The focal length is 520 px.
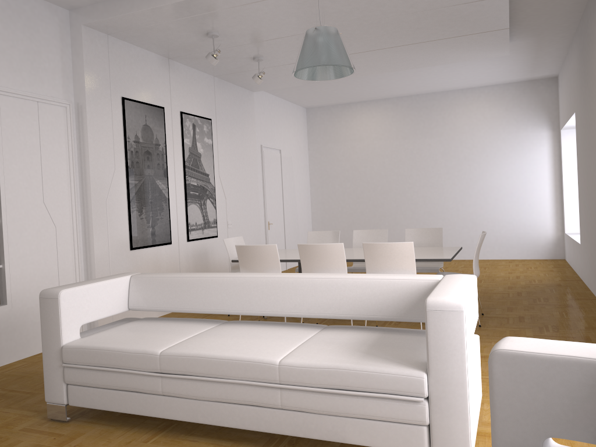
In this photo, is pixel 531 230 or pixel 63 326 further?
pixel 531 230

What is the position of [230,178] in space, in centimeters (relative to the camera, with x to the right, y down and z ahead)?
(-108, -55, 820)

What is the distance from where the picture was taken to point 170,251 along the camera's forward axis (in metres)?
6.70

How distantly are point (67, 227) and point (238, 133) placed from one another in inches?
147

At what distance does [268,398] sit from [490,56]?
6.51m

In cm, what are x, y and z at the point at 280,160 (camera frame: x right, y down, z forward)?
(-35, -104, 1040)

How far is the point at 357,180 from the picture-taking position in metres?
11.5

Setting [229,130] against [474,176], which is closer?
[229,130]

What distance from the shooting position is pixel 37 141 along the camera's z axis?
5070 mm

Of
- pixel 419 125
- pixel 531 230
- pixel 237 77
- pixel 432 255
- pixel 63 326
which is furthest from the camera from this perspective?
pixel 419 125

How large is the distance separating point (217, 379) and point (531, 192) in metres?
8.97

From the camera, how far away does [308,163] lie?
38.9 feet

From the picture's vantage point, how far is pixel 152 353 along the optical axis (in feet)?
9.73

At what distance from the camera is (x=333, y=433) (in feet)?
8.42

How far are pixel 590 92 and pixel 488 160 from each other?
436 cm

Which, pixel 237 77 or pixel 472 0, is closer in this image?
pixel 472 0

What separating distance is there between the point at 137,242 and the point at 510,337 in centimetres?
508

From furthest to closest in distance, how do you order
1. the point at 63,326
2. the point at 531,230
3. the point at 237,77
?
the point at 531,230
the point at 237,77
the point at 63,326

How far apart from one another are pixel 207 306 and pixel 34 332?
243 cm

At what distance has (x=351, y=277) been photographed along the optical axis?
3190mm

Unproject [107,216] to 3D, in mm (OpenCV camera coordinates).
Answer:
(-2099, 45, 5683)

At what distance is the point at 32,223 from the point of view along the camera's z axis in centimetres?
498

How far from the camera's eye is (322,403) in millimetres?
2576
